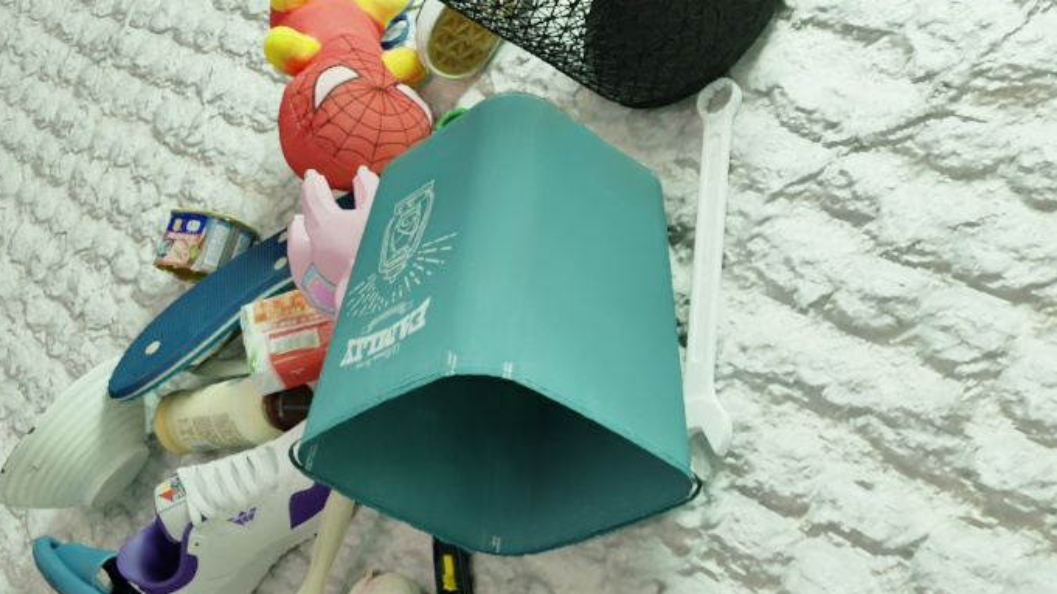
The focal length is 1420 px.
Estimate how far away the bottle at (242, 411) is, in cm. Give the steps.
Edges: (153, 430), (311, 400)
Physical span parallel to the image plane ≈ 13.3 cm
Span in the image = √((311 − 153)² + (430 − 400)²) = 161 px
Distance = focal length × physical span / span in the image = 1420 × 13.3 / 161 = 117.3 cm
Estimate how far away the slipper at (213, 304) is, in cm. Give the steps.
Edges: (108, 394), (286, 252)
Physical span parallel to the image plane ≈ 19.3 cm
Span in the image = √((286 − 108)² + (394 − 252)²) = 228 px
Distance = focal length × physical span / span in the image = 1420 × 19.3 / 228 = 120.2 cm
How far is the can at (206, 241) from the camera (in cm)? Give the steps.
Edges: (170, 211), (256, 242)
Physical span parallel to the image plane ≈ 8.4 cm
Span in the image = √((256 − 170)² + (242 − 211)²) = 91 px
Distance = focal length × physical span / span in the image = 1420 × 8.4 / 91 = 131.1 cm
